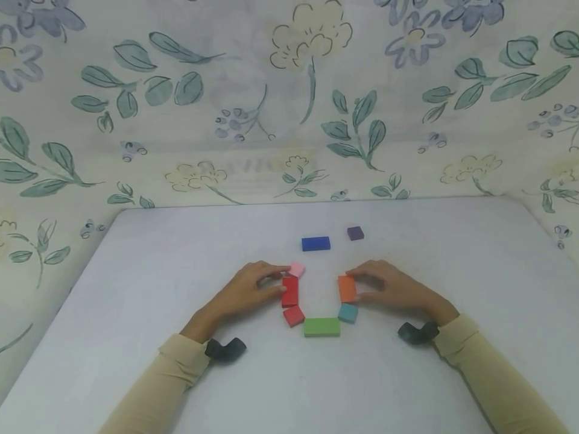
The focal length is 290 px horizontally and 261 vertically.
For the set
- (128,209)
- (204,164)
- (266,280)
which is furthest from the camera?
(128,209)

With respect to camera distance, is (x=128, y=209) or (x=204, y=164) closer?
(x=204, y=164)

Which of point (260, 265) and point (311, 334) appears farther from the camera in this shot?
point (260, 265)

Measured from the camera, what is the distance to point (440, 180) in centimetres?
66.8

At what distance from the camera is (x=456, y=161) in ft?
2.049

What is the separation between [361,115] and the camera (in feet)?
1.810

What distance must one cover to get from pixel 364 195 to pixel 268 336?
421mm

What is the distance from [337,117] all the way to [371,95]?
0.073 m

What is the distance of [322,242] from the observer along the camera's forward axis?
0.627m

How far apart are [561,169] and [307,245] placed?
0.546 metres

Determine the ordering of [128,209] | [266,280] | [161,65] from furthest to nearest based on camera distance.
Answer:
[128,209]
[266,280]
[161,65]

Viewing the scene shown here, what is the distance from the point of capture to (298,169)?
2.131 feet

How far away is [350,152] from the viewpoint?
0.620 m

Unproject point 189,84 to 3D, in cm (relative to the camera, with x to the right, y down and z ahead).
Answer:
(-16.5, -24.5, 50.1)

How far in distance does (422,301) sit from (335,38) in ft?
1.611

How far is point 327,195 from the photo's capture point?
2.352 ft

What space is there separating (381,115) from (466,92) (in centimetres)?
15.7

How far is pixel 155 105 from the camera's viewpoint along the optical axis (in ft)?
1.751

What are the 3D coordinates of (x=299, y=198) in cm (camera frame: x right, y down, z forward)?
(2.7, -5.1, 72.6)

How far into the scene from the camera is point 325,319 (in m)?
0.507

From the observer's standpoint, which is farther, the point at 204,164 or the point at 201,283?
the point at 204,164

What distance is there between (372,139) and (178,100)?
14.75 inches

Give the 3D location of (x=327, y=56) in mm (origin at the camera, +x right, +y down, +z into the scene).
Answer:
(63, -289, 469)
